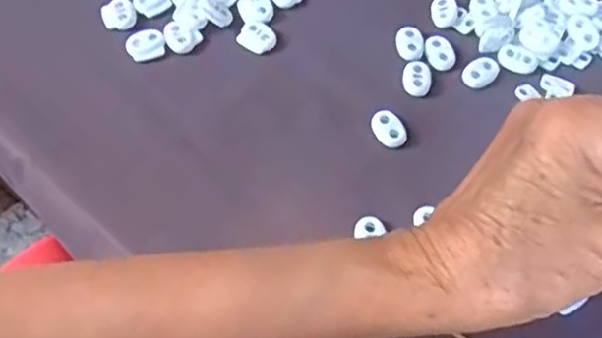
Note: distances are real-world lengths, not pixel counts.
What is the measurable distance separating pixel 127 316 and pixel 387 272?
0.311 feet

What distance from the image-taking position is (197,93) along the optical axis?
0.364 meters

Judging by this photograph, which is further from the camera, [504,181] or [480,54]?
[480,54]

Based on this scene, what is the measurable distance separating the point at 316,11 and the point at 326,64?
0.043 metres

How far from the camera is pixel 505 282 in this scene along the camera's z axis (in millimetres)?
222

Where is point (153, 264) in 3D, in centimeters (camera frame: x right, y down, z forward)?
(-5.7, 3.7, 25.1)

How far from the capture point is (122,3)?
388 millimetres

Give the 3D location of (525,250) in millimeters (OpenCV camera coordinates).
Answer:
(76, 27, 220)

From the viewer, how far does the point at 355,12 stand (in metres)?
0.393

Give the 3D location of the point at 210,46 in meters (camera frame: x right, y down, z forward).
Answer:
(-0.053, -0.072, 0.378)

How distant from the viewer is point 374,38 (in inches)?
14.99

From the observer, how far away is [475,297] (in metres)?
0.224

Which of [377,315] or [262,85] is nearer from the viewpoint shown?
[377,315]

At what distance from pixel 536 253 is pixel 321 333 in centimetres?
8.1

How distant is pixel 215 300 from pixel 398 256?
0.069m

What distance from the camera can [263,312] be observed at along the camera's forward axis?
237 millimetres

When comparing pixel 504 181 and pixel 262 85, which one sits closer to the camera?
pixel 504 181

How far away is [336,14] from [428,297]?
0.218 meters

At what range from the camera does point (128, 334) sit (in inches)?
9.15

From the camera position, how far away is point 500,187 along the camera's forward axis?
229 millimetres

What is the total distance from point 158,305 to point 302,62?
184 millimetres
